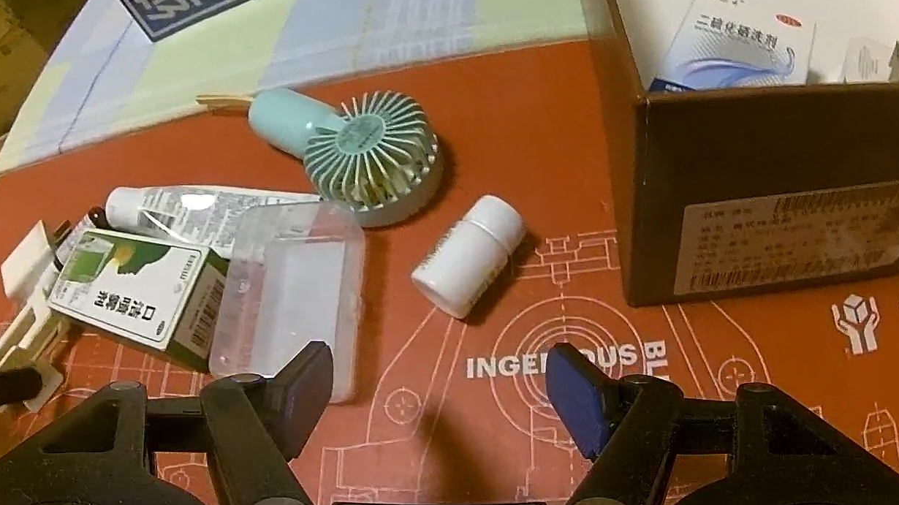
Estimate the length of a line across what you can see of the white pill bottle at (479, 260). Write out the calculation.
True span ≈ 2.7 cm
Edges: (446, 233), (498, 276)
Apparent span = sqrt((498 - 446)^2 + (276 - 233)^2) = 67 px
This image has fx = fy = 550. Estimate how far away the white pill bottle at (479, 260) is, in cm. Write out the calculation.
Distance from the camera = focal length * true span / apparent span = 550 * 2.7 / 67 = 22.2 cm
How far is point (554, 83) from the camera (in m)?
0.28
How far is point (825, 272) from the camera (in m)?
0.17
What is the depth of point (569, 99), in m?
0.28
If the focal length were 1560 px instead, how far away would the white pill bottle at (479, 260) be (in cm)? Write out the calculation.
Distance from the camera = focal length * true span / apparent span = 1560 * 2.7 / 67 = 62.9 cm
